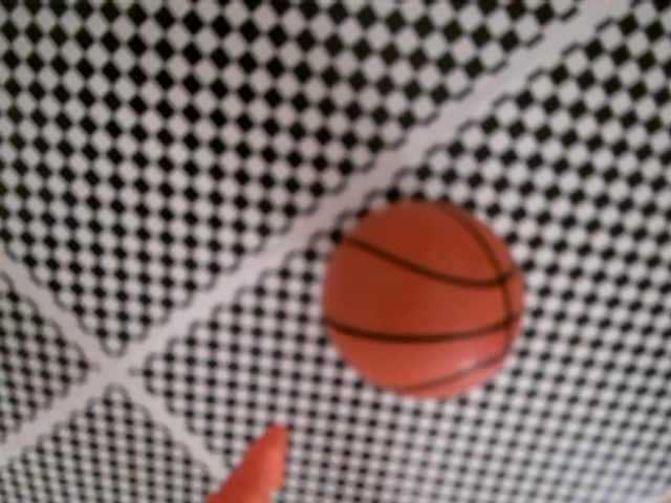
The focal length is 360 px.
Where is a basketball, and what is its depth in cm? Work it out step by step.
Pixel: (419, 297)
Edge pixels: (323, 290), (521, 306)
Size in pixels = √((521 − 323)² + (306 − 290)²) = 199 px
Physical size ≈ 5.1 cm
Distance from the camera = focal length × physical size / size in pixels = 360 × 5.1 / 199 = 9.2 cm
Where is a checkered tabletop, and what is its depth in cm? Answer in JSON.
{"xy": [156, 156], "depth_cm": 13.0}
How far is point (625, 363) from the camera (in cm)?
14.9
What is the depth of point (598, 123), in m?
0.13
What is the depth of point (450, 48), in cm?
11.6
